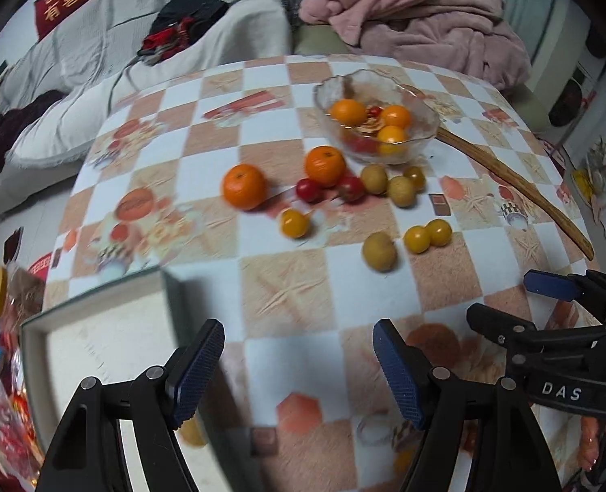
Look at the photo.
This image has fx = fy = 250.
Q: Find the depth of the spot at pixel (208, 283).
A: 18.2 cm
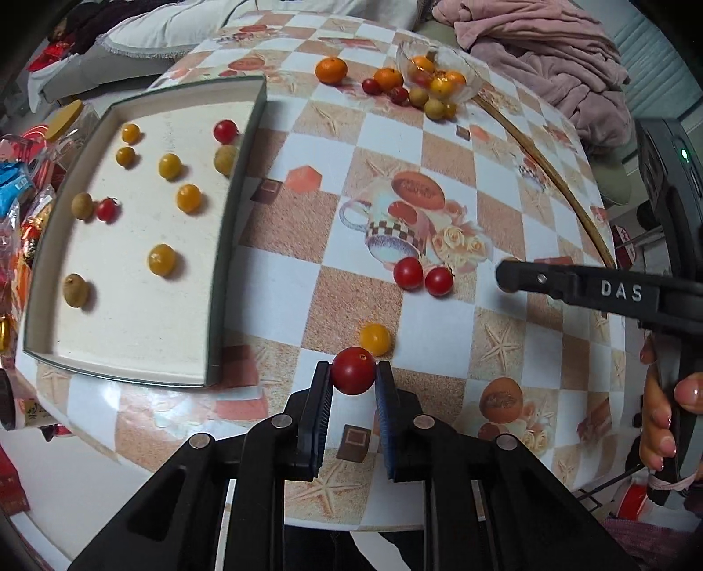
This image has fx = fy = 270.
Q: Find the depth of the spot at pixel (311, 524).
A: 14.4 cm
